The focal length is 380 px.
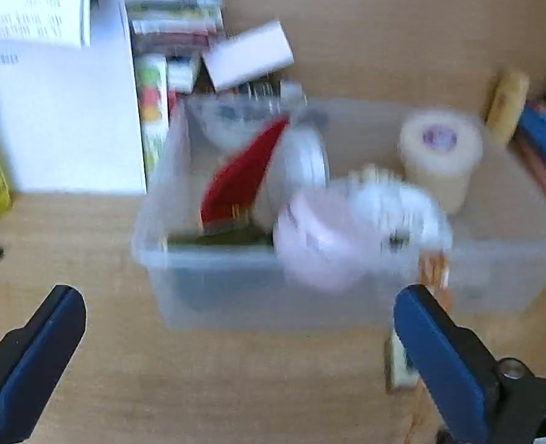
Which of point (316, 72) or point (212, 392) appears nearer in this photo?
point (212, 392)

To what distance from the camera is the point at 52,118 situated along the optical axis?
24.8 centimetres

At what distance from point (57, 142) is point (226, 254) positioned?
19.5 cm

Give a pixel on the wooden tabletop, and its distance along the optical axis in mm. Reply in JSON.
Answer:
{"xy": [217, 430], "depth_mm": 173}

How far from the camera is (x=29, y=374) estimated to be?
6.7 cm

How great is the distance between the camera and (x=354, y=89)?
15.38 inches

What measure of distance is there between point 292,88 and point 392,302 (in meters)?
0.213

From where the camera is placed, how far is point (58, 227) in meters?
0.260

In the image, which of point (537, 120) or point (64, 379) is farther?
point (537, 120)

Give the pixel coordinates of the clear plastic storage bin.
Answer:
(341, 301)

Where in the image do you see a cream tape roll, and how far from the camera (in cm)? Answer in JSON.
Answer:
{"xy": [441, 154], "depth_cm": 25.3}

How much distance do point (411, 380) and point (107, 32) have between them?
28.1cm

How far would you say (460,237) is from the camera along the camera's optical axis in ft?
0.955

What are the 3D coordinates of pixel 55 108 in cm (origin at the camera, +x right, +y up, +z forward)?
(-16.4, 8.3, 24.3)

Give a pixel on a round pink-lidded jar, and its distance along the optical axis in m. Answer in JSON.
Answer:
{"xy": [321, 227], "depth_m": 0.194}

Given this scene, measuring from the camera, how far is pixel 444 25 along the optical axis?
0.346 m

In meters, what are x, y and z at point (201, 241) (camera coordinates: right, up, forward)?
(-0.040, -0.011, 0.207)

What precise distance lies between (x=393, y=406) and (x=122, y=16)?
285 millimetres

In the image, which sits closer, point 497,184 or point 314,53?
point 497,184

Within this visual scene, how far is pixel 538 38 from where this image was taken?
0.354 meters

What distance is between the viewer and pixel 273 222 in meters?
0.286
